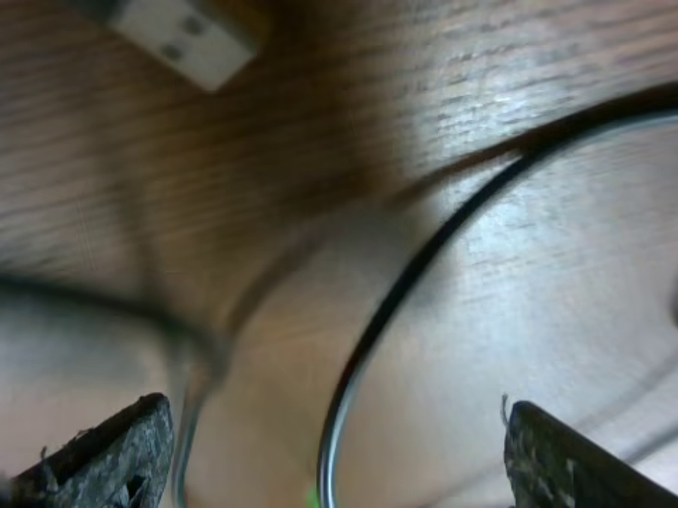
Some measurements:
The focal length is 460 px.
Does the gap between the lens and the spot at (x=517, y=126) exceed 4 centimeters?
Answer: Yes
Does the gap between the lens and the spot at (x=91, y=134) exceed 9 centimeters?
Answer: No
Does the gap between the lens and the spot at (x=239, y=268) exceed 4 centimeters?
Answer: Yes
